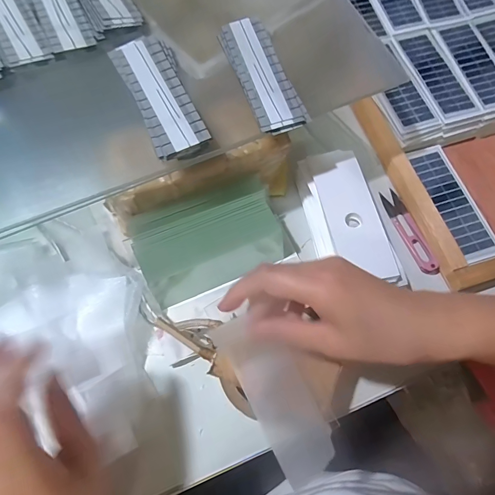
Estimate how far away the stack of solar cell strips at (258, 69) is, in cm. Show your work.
Edges: (236, 20), (288, 131)
Actual span ~ 11.2 cm
Span in the image = sqrt((288 - 236)**2 + (131 - 20)**2) = 123 px
Focal length ~ 360 px
Depth = focal length * actual span / span in the image = 360 * 11.2 / 123 = 32.8 cm
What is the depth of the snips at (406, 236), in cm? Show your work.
Edges: (390, 190), (438, 273)
Actual span ~ 10.6 cm
Span in the image = sqrt((438 - 390)**2 + (273 - 190)**2) = 96 px
Depth = focal length * actual span / span in the image = 360 * 10.6 / 96 = 39.8 cm
